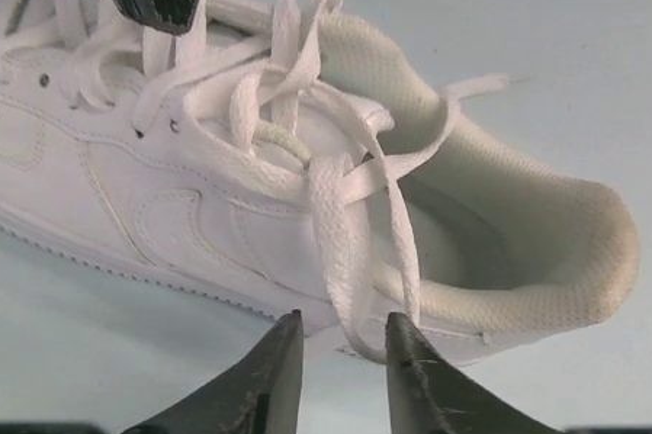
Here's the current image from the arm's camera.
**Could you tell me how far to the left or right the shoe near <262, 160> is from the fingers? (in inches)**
Left by 0.8 in.

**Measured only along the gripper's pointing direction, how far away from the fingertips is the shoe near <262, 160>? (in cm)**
Around 2.6 cm.

